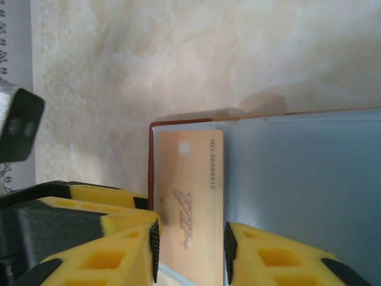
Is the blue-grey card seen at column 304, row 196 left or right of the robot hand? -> Right.
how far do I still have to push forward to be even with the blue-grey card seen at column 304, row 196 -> ~0.6 centimeters.
